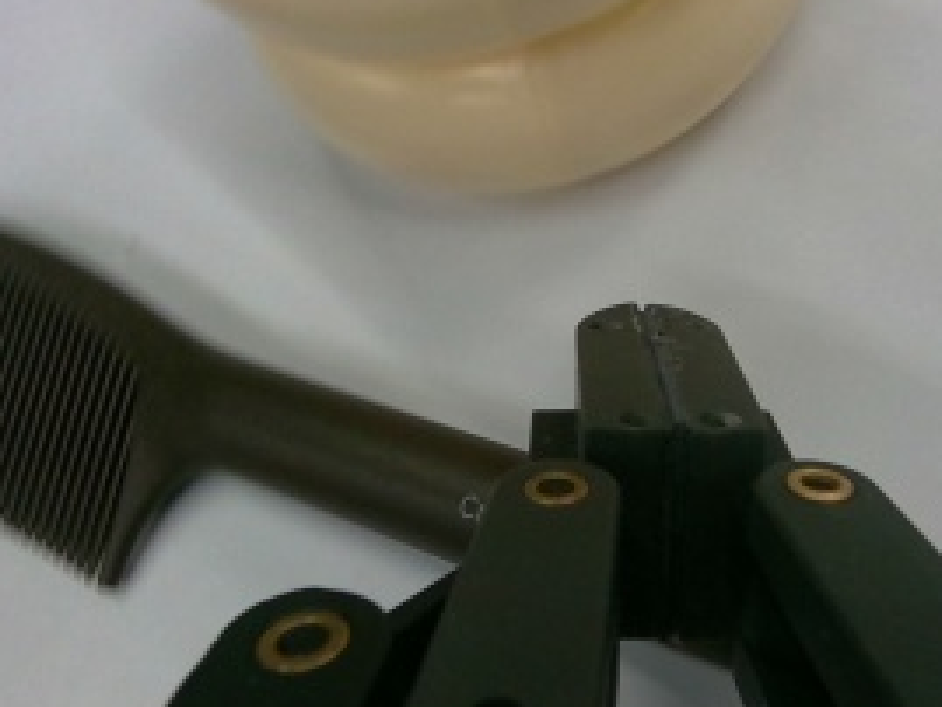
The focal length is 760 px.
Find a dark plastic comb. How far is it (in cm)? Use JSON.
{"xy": [29, 390], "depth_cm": 13.7}
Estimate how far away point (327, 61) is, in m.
0.108
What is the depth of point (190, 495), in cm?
13.3
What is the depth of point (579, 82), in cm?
10.6
